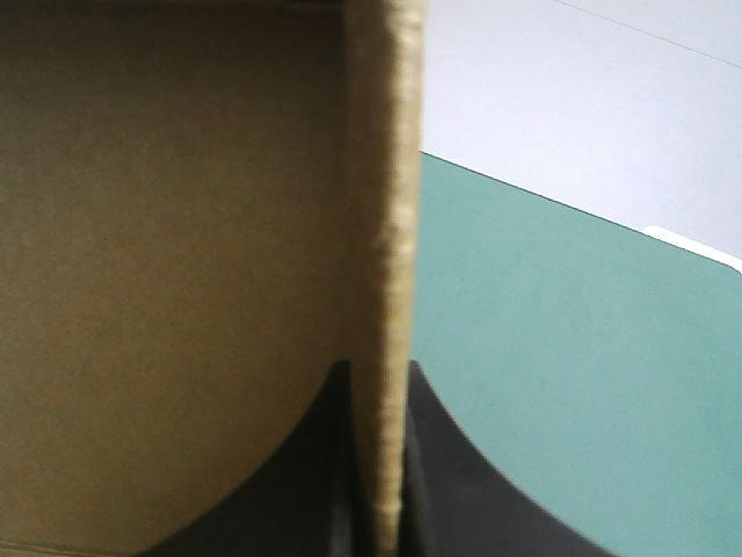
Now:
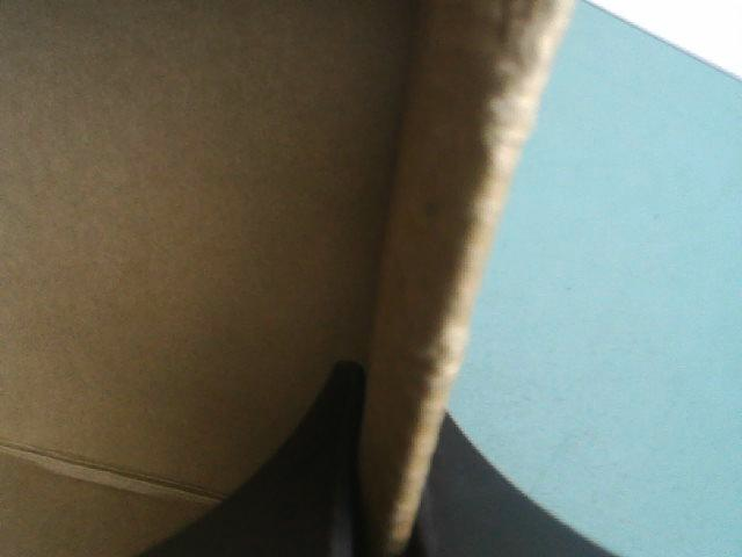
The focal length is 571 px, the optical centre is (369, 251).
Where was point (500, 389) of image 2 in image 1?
hidden
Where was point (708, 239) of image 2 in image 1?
[478, 288]
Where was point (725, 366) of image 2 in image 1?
[494, 369]
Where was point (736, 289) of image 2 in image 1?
[500, 319]
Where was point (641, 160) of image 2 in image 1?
[428, 243]
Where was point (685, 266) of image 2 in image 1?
[462, 306]
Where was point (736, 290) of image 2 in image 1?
[500, 320]
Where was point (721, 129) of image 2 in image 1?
[485, 221]
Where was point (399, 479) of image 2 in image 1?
on the gripper
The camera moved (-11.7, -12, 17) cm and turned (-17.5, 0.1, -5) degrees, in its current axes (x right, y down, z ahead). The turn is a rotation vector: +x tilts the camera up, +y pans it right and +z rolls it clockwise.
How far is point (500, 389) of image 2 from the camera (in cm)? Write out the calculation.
In image 1: hidden, so can't triangulate
Estimated depth: about 34.0 cm
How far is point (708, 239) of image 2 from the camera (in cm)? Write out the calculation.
In image 1: (478, 288)
Lens distortion: small
Corrected for the turn = (478, 288) rotated by (17.5, -0.1, 5) degrees = (484, 121)
Parallax in x = 484 - 708 = -224 px
Pixels from centre = 484 - 369 = 115 px
Depth = (focal length * move right - pixels from centre * move ahead) / parallax = (571 * (-11.7) - 115 * 17) / (-224) = (-6680.7 - 1955) / (-224) = -8635.7 / (-224) = 38.6 cm
